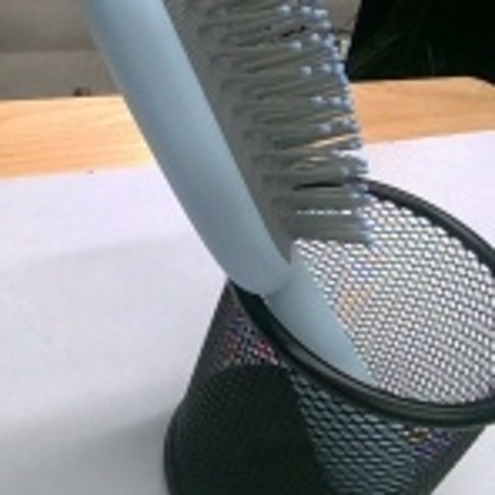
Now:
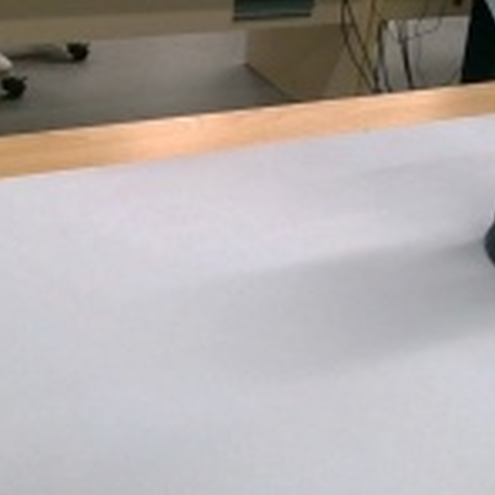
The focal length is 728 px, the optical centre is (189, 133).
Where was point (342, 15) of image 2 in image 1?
out of view
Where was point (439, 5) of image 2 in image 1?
out of view
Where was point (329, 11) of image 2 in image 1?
out of view
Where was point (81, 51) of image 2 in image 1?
out of view
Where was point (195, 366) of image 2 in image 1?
out of view
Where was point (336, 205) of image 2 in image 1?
out of view
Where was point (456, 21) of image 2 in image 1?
out of view
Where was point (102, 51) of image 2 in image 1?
out of view
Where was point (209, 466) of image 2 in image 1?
out of view
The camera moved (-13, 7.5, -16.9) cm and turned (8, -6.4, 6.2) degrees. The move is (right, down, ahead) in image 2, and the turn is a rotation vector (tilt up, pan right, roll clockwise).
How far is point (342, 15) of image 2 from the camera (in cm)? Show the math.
In image 1: out of view, so can't triangulate
Depth by eye ≈ 177.6 cm
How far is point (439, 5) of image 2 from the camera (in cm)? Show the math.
In image 1: out of view, so can't triangulate
Depth by eye ≈ 186.9 cm
